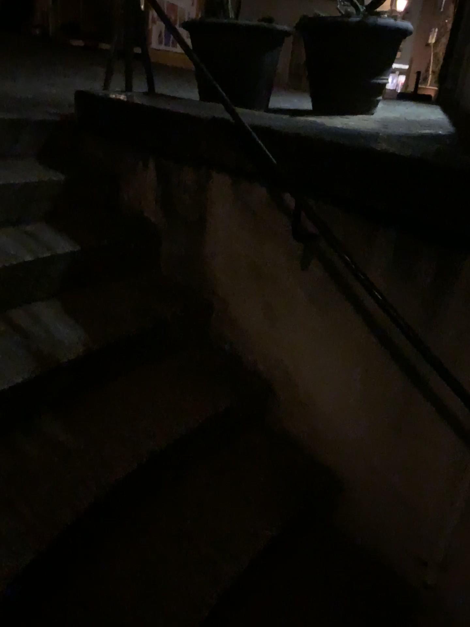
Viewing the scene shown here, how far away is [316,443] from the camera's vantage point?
170cm

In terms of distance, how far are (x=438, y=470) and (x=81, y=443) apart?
3.14 ft

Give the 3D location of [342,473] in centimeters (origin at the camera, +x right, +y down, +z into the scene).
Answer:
(34, 52, 164)

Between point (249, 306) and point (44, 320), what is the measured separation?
66cm

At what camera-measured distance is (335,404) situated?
160cm

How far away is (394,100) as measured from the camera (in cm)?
338

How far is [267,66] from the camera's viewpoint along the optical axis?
7.68 ft

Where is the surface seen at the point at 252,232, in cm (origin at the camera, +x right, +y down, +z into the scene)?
(6, -24, 169)

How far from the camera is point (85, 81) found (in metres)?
4.12

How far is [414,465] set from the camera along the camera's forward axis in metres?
1.44

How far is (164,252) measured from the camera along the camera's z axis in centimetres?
207

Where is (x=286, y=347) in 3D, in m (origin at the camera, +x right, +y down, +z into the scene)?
(0.17, 0.13, 1.69)

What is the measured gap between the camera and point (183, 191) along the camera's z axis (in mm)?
1912

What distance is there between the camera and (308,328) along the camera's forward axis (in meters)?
1.60
